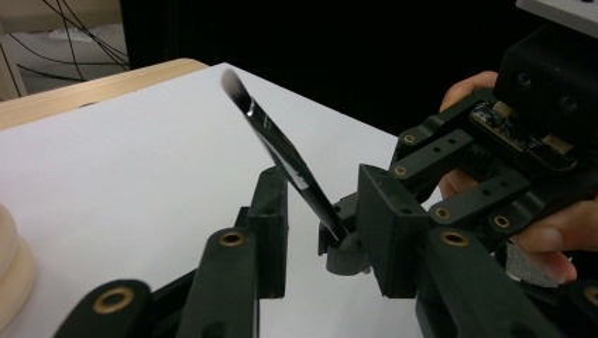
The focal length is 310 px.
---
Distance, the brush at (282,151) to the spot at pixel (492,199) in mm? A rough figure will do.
102 millimetres
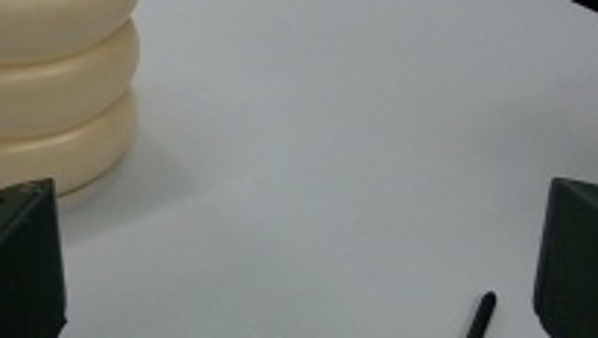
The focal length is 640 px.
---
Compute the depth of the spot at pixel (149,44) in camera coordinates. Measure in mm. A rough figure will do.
376 millimetres
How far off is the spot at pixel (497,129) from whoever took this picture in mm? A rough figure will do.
376 millimetres
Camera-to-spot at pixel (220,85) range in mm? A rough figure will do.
354 millimetres
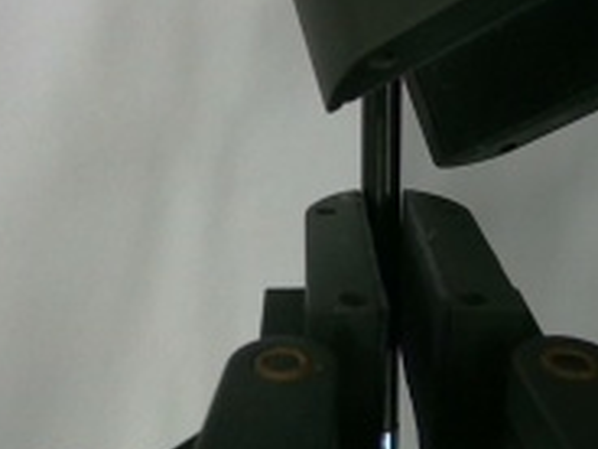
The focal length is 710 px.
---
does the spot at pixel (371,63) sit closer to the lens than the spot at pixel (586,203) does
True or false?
true
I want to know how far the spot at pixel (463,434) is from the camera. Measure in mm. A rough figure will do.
73 millimetres
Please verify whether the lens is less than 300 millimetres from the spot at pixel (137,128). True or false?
true
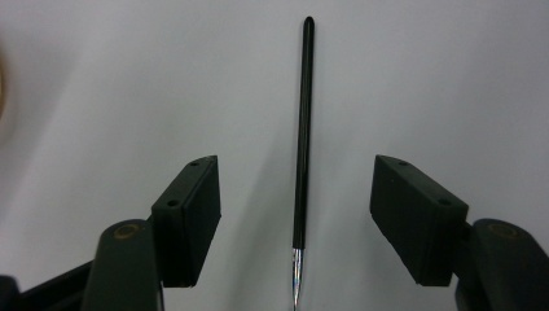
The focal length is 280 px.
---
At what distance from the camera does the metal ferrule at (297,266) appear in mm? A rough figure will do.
135 millimetres
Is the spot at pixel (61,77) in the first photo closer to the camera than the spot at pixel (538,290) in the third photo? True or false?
false
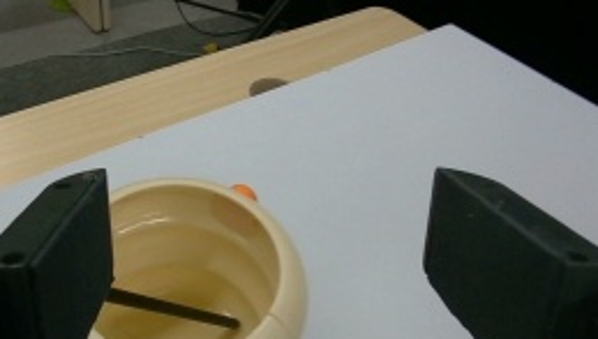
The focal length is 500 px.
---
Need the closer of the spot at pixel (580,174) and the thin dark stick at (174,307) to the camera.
the thin dark stick at (174,307)
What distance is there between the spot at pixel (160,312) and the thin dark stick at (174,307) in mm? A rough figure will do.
7 millimetres
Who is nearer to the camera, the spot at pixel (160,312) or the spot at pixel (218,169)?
the spot at pixel (160,312)
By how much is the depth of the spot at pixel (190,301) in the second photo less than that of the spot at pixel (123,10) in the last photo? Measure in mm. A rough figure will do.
1517 millimetres
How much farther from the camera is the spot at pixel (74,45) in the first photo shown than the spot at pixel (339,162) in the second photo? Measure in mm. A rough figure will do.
1564 millimetres
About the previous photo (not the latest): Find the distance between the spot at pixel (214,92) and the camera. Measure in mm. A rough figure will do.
147 millimetres
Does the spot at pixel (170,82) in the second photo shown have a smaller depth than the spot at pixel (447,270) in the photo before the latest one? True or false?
false
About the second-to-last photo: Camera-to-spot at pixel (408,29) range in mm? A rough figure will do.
142 millimetres
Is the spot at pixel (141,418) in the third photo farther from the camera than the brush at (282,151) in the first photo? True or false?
true
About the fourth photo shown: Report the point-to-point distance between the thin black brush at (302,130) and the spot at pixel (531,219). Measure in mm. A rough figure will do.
114 millimetres
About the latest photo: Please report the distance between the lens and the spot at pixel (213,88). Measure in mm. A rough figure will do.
465 millimetres
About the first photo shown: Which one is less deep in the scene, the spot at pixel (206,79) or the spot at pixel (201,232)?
the spot at pixel (201,232)
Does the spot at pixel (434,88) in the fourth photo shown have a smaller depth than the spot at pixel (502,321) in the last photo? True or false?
false
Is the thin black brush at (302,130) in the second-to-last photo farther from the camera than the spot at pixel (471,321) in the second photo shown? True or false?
false
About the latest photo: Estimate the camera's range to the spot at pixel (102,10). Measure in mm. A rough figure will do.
1556 millimetres
